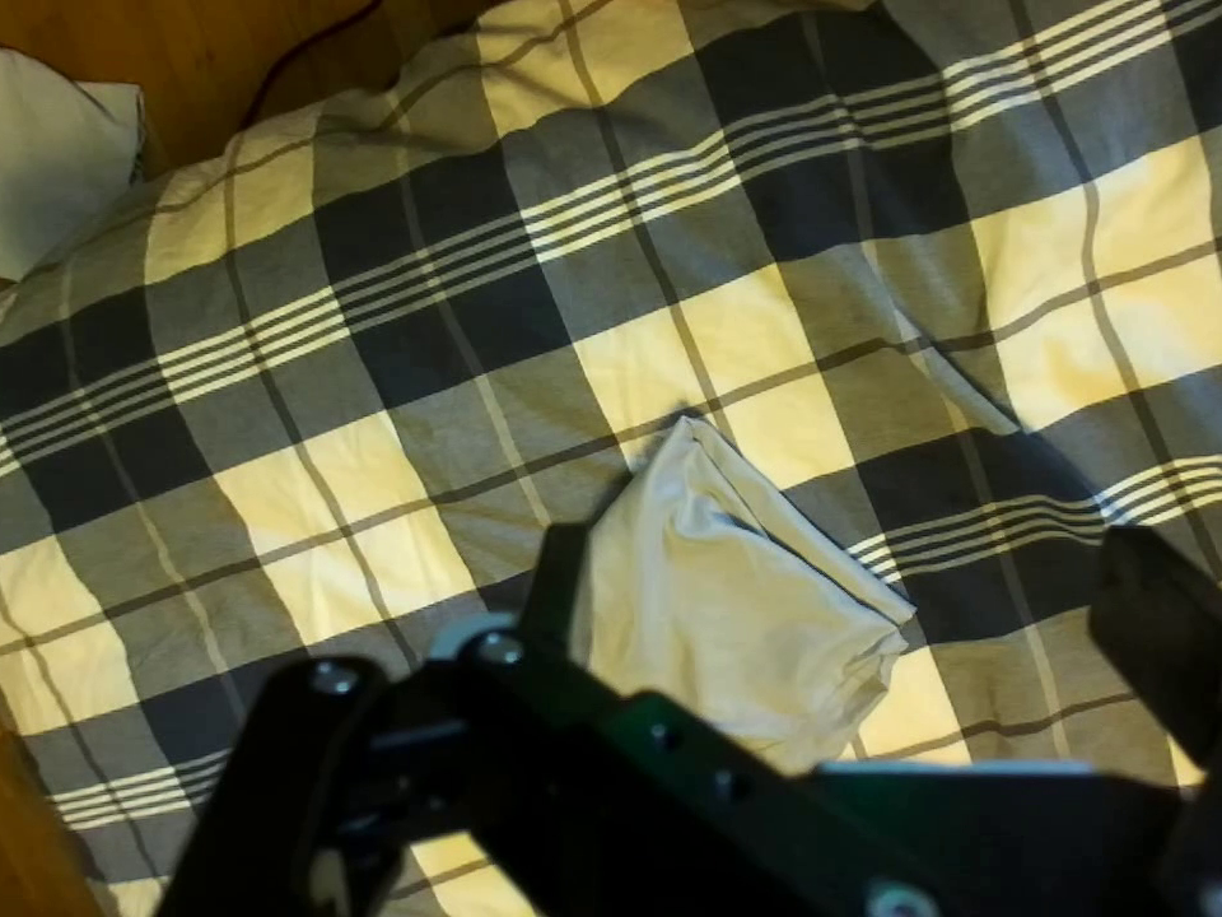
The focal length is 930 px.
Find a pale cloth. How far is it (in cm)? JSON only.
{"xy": [55, 164], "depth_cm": 129.8}
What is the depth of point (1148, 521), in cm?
65.6
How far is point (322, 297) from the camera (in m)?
0.70
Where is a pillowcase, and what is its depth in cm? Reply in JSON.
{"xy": [745, 613], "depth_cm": 69.7}
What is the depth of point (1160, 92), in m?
0.58
